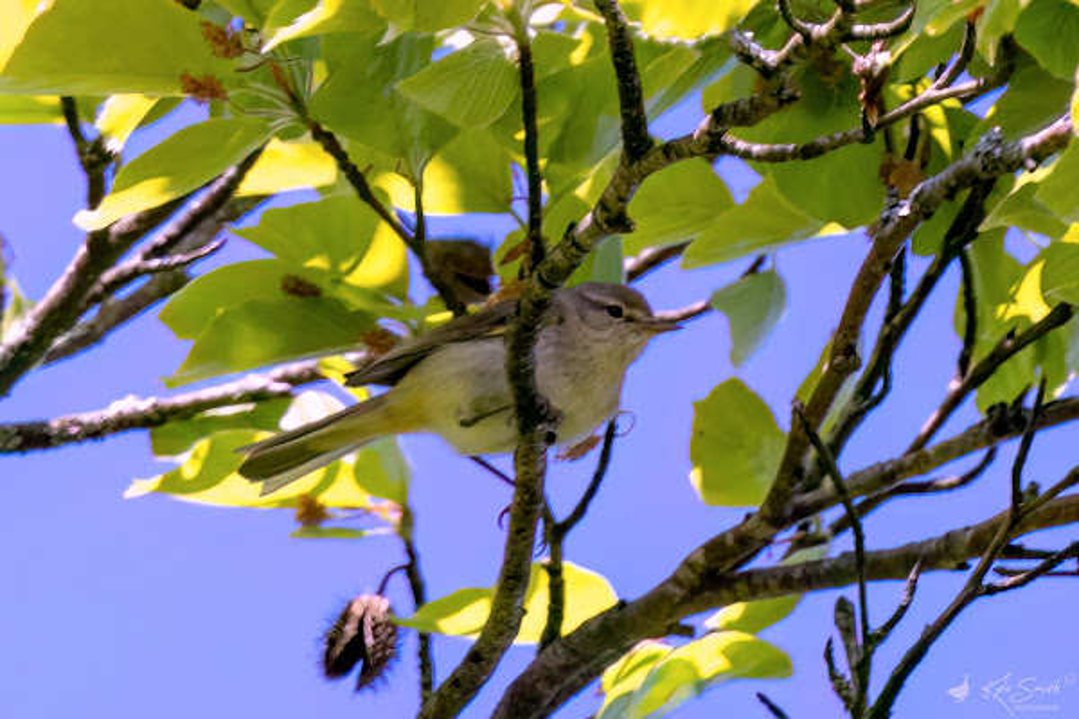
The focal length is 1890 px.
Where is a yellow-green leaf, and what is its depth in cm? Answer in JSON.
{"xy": [536, 599], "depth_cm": 48.2}
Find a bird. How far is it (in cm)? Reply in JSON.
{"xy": [479, 383], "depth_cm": 54.2}
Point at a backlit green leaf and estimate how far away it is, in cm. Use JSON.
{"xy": [236, 489], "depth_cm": 47.7}
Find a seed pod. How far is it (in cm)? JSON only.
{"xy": [362, 640], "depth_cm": 48.3}
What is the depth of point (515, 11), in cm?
38.4
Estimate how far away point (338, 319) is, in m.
0.455
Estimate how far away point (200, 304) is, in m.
0.453
